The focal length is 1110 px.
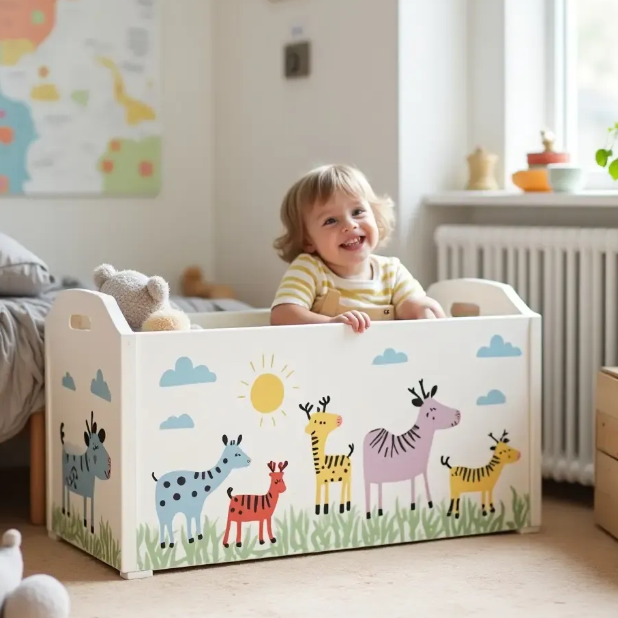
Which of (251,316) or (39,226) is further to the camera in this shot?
(39,226)

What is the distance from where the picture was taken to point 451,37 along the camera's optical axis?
293cm

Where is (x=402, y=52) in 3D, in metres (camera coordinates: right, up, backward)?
(0.24, 0.65, -2.79)

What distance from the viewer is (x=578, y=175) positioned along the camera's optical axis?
2.68m

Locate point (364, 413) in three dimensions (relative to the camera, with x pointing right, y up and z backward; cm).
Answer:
(11, -20, -218)

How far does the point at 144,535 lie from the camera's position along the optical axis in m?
2.03

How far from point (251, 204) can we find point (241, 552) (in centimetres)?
142

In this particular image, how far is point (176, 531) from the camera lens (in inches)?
81.0

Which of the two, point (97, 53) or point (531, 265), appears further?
point (97, 53)

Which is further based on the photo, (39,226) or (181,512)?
(39,226)

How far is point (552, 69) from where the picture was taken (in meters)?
2.96

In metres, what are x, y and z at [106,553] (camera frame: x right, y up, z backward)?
(-0.38, -0.46, -2.09)

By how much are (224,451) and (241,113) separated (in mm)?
1501

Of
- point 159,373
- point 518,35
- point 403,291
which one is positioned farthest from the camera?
point 518,35

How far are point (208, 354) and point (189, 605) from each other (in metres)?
0.45

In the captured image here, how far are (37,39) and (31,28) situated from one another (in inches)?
1.3

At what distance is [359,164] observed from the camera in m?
2.92

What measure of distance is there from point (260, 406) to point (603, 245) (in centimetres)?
92

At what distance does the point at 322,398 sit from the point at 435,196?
896 millimetres

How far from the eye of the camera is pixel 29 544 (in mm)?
2266

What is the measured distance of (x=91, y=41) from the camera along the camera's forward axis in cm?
314

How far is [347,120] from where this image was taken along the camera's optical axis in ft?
9.70

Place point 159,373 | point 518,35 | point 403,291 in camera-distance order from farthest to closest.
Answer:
1. point 518,35
2. point 403,291
3. point 159,373
